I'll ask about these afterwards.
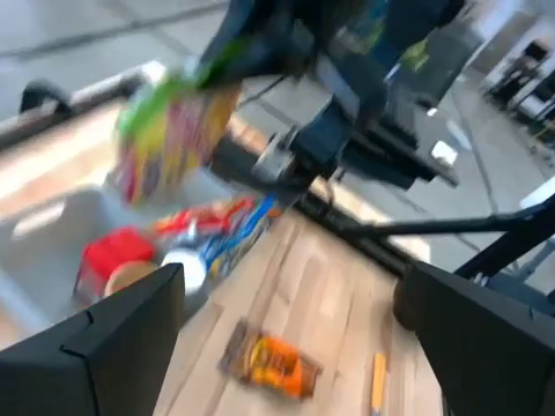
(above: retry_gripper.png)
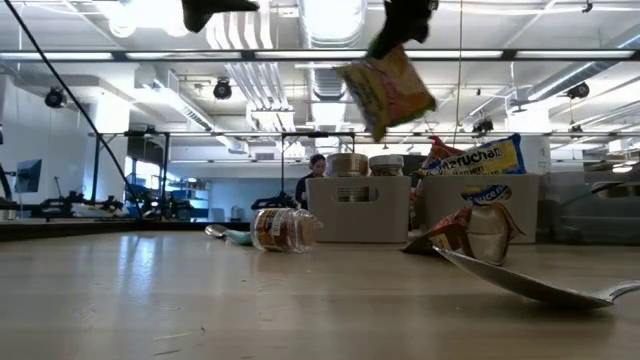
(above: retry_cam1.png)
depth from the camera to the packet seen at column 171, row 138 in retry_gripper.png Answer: The packet seen at column 171, row 138 in retry_gripper.png sits about 25 cm away.
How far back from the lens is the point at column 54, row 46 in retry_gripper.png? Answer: 214 cm, roughly.
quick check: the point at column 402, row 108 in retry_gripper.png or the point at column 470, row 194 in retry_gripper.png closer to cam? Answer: The point at column 402, row 108 in retry_gripper.png, I think.
